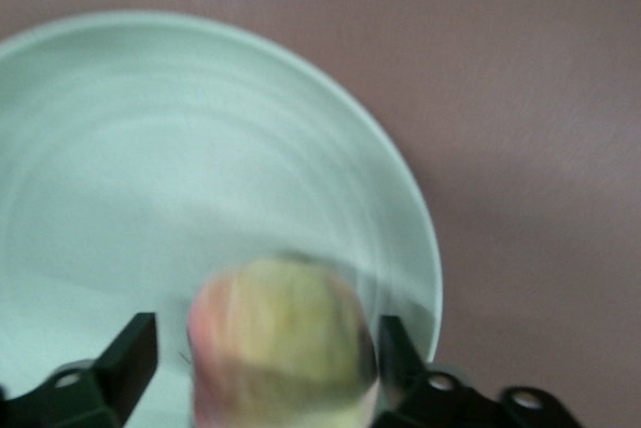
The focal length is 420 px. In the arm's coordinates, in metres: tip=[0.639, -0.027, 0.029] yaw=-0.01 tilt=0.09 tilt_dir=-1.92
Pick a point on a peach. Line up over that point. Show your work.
Peach: pixel (280, 347)
Where the gripper would land: (271, 328)
Offset right in the picture ~ 0.005 m
Offset up in the picture ~ 0.011 m, after correcting for the viewing angle (in raw pixels, the point is below the landing spot)
Picture right, in the arm's axes = (cos(yaw), sin(yaw)) = (cos(-0.01), sin(-0.01)) = (1.000, -0.010)
Picture up, in the arm's axes = (-sin(yaw), cos(yaw)) = (0.010, 1.000)
Move = offset right * picture right + offset up * picture up = 0.005 * (1.000, -0.010) + 0.011 * (0.010, 1.000) = (0.005, 0.011) m
Goal = tip + move = (0.639, -0.027) + (0.005, 0.011) = (0.644, -0.016) m
Distance to move = sqrt(0.005**2 + 0.011**2) = 0.012 m
Already lined up (within 0.02 m)? 0.012 < 0.02, so yes
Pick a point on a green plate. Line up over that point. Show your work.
Green plate: pixel (167, 164)
Where the gripper would land: (271, 328)
Offset right in the picture ~ -0.046 m
Offset up in the picture ~ 0.062 m
Picture right, in the arm's axes = (cos(yaw), sin(yaw)) = (cos(-0.01), sin(-0.01)) = (1.000, -0.010)
Picture up, in the arm's axes = (-sin(yaw), cos(yaw)) = (0.010, 1.000)
Move = offset right * picture right + offset up * picture up = -0.046 * (1.000, -0.010) + 0.062 * (0.010, 1.000) = (-0.045, 0.062) m
Goal = tip + move = (0.639, -0.027) + (-0.045, 0.062) = (0.594, 0.035) m
Distance to move = sqrt((-0.045)**2 + 0.062**2) = 0.077 m
Already lined up (within 0.02 m)? 0.077 >= 0.02, so no
